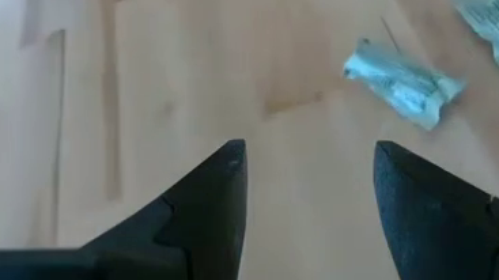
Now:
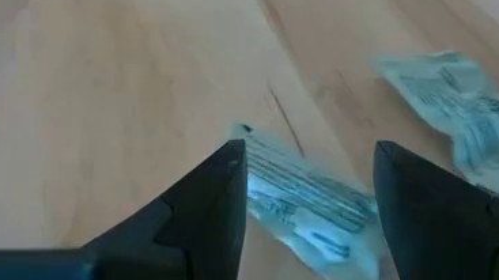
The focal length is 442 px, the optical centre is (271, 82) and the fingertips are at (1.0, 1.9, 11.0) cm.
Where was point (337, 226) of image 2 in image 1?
[418, 91]
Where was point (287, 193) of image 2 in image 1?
[390, 74]
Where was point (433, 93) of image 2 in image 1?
[485, 16]
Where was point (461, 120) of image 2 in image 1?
out of view
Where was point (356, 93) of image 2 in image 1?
[436, 17]
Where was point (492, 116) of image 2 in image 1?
out of view
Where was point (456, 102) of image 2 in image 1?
out of view
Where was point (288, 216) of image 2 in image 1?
[391, 86]
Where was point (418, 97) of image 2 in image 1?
[475, 19]
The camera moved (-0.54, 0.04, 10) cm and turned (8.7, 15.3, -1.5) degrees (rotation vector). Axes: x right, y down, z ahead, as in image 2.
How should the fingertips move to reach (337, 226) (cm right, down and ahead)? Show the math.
Same point in image 1: (418, 91)
Lens distortion: small
Without the rotation = (418, 91) rotated by (-8.7, -15.3, 1.5) degrees = (295, 159)
Parallax in y = 159 − 226 = -67 px
Pixels from centre = 159 − 82 = 77 px
Depth = (focal length × move down − pixels from centre × move ahead) / parallax = (442 × 0.04 − 77 × 10) / (-67) = (17.68 − 770) / (-67) = -752.32 / (-67) = 11.2 cm
Right of the camera = (x − centre x) × depth / focal length = (337 − 271) × 11.2 / 442 = 1.7 cm
Down from the camera = (y − centre y) × depth / focal length = (226 − 82) × 11.2 / 442 = 3.6 cm
Offset = (right, down, depth) − fingertips = (1.7, 3.6, 11.2) − (1.0, 1.9, 11.0) = (0.7, 1.7, 0.2) cm
Would the fingertips close on that exact spot? maybe
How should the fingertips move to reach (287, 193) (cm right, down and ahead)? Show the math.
Same point in image 1: (390, 74)
Lens distortion: small
Without the rotation = (390, 74) rotated by (-8.7, -15.3, 1.5) degrees = (269, 142)
Parallax in y = 142 − 193 = -51 px
Pixels from centre = 142 − 82 = 60 px
Depth = (focal length × move down − pixels from centre × move ahead) / parallax = (442 × 0.04 − 60 × 10) / (-51) = (17.68 − 600) / (-51) = -582.32 / (-51) = 11.4 cm
Right of the camera = (x − centre x) × depth / focal length = (287 − 271) × 11.4 / 442 = 0.4 cm
Down from the camera = (y − centre y) × depth / focal length = (193 − 82) × 11.4 / 442 = 2.9 cm
Offset = (right, down, depth) − fingertips = (0.4, 2.9, 11.4) − (1.0, 1.9, 11.0) = (-0.6, 1.0, 0.4) cm
Would the fingertips close on that exact spot? maybe
